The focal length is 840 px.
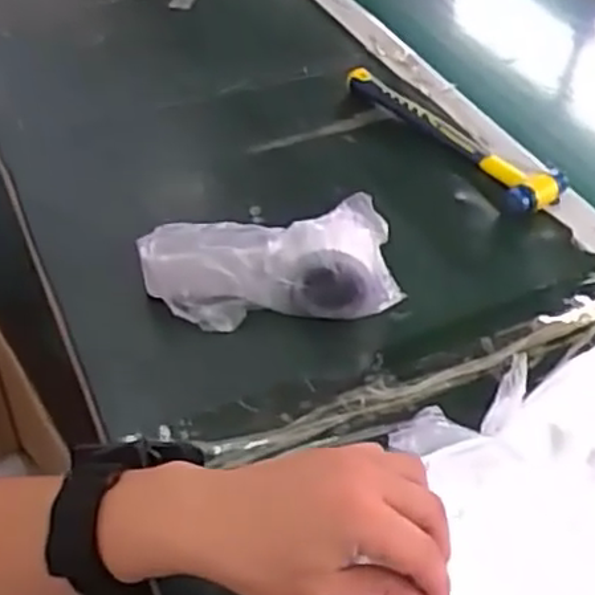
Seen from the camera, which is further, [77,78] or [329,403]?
[77,78]

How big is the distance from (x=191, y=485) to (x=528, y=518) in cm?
17.7

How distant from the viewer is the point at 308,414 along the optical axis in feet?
1.824

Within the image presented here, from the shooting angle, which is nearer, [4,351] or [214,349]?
[214,349]

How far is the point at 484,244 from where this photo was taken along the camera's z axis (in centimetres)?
67.6

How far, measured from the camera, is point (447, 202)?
27.92 inches

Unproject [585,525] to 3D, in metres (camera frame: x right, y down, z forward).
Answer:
(0.150, 0.118, 0.446)

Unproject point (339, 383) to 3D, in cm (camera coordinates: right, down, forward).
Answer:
(2.9, 5.8, 57.5)

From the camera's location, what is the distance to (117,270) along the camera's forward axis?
2.165ft

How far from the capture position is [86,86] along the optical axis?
0.833 metres

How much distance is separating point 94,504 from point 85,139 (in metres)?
0.466

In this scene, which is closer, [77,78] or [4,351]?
[77,78]

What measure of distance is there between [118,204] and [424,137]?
0.286 metres

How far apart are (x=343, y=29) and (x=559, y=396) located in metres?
0.575

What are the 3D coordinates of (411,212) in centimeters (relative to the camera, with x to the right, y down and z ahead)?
(9.5, -7.1, 70.0)

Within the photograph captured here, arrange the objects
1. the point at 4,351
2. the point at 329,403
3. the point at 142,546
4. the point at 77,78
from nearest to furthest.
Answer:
the point at 142,546 < the point at 329,403 < the point at 77,78 < the point at 4,351

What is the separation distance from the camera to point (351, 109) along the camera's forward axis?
809mm

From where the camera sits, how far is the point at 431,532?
0.401 meters

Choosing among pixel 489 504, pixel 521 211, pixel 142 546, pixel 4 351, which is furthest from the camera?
pixel 4 351

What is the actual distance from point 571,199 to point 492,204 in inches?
2.72

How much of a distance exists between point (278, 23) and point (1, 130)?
0.347 m

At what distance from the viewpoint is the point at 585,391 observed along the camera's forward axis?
49.7cm

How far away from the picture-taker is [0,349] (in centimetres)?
105.2
